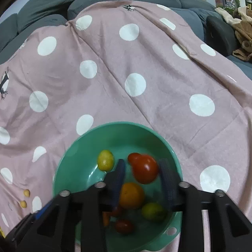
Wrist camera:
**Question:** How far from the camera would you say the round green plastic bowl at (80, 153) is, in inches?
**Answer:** 8.2 inches.

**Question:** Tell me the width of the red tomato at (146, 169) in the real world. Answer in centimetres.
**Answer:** 2.8 centimetres.

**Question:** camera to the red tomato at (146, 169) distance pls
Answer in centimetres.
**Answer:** 11.4 centimetres.

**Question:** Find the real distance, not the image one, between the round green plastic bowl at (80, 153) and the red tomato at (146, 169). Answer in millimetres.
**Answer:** 154 millimetres.

